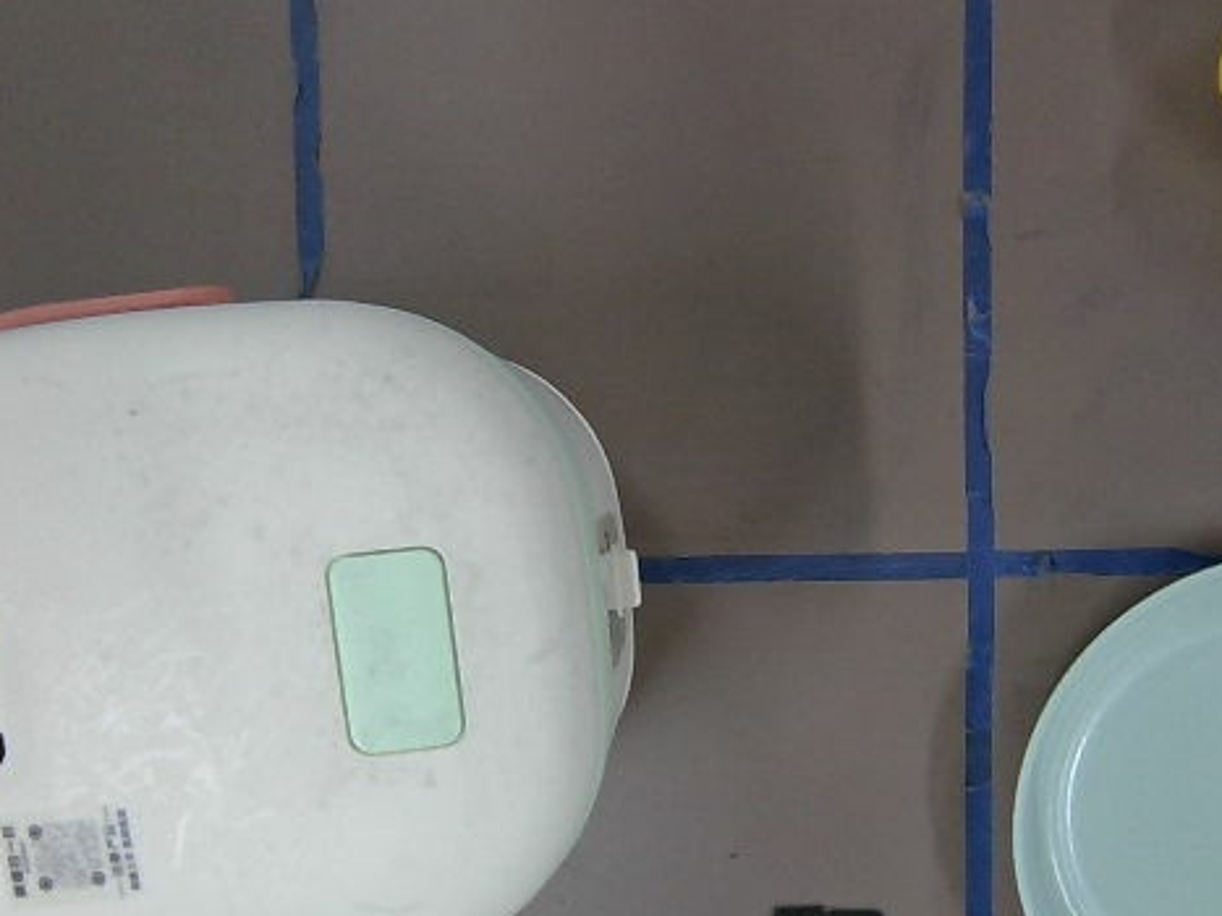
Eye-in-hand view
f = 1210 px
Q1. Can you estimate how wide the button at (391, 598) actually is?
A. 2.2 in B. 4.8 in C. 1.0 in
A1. C. 1.0 in

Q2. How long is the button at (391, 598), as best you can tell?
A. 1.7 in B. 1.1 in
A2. A. 1.7 in

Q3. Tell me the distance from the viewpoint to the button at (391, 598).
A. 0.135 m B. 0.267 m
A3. B. 0.267 m

